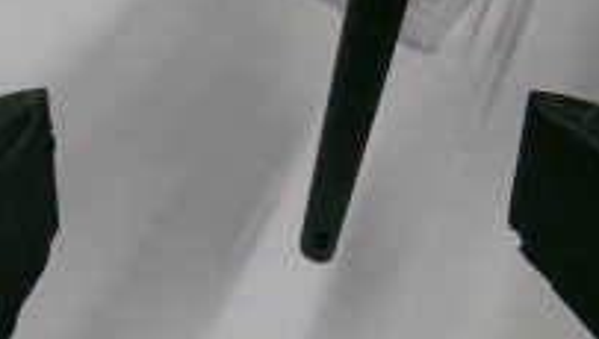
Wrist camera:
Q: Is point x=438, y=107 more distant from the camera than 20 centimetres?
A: yes
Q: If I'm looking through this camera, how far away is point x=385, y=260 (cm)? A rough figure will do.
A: ~28 centimetres
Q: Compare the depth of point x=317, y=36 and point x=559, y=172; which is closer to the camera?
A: point x=559, y=172
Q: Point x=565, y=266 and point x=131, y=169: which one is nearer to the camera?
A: point x=565, y=266
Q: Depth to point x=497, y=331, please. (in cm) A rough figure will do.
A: ~27 centimetres
